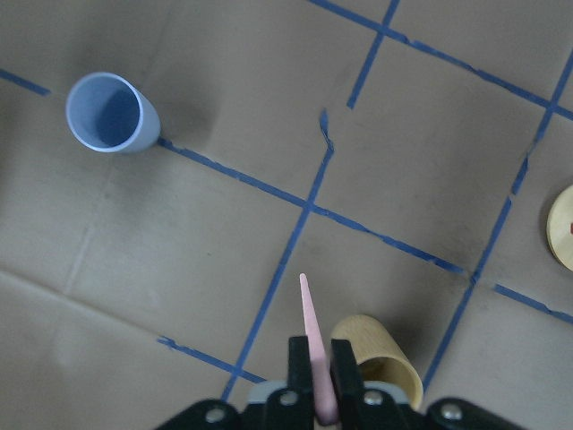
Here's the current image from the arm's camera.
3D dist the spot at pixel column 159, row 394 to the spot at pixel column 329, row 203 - 34.3 cm
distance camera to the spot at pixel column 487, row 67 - 52.3 cm
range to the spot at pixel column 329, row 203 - 53.6 cm
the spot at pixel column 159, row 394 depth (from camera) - 55.6 cm
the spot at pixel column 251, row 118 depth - 52.9 cm
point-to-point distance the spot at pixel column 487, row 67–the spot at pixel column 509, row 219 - 19.6 cm
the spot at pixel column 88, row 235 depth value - 54.1 cm
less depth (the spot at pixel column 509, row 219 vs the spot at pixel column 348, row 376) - the spot at pixel column 348, row 376
